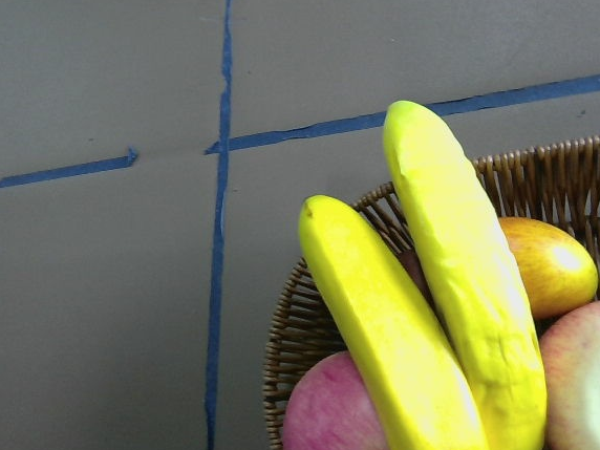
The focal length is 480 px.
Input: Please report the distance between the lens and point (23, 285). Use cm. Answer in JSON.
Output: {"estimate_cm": 44.1}
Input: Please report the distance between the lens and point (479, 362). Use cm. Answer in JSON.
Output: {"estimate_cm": 18.8}
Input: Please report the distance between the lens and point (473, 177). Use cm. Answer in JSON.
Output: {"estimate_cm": 22.2}
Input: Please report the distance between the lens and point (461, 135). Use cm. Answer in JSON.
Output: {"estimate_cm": 30.7}
